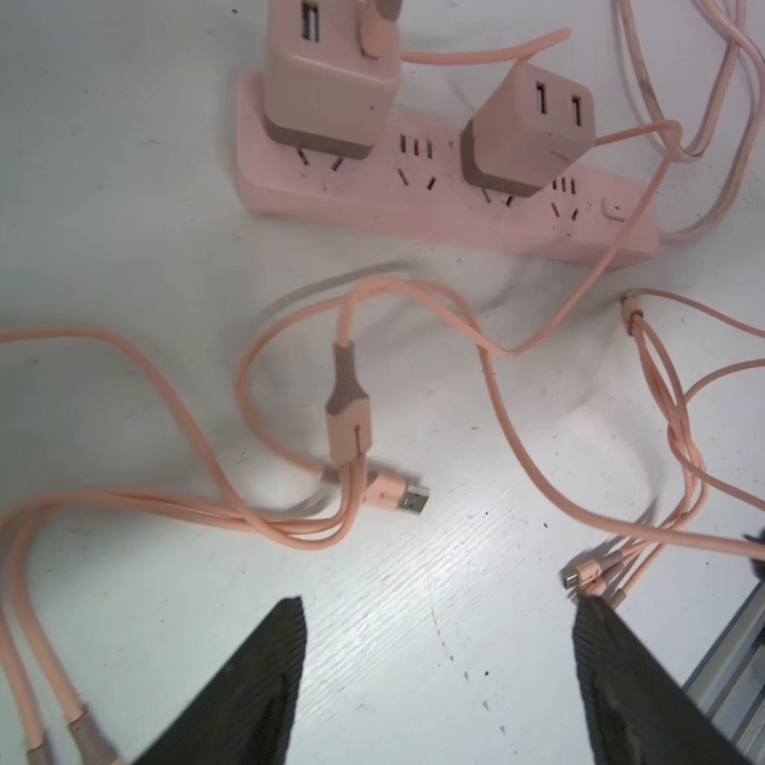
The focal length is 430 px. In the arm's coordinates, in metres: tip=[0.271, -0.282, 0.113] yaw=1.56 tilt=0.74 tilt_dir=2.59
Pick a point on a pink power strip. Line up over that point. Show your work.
Pink power strip: at (401, 192)
Spot straight below the gripper: (345, 536)
Error right in the picture ≈ 0.015 m
Error up in the picture ≈ 0.137 m
Picture right, in the arm's axes = (cos(yaw), sin(yaw)) = (cos(1.56), sin(1.56)) = (0.011, 1.000)
Picture up, in the arm's axes = (-sin(yaw), cos(yaw)) = (-1.000, 0.011)
Move = error right × picture right + error up × picture up = 0.015 × (0.011, 1.000) + 0.137 × (-1.000, 0.011) = (-0.137, 0.017) m
Target = tip + move = (0.271, -0.282) + (-0.137, 0.017) = (0.134, -0.265) m
Length of the move = √((-0.137)² + 0.017²) = 0.138 m
Lined up already (within 0.02 m)? 0.138 ≥ 0.02, so no
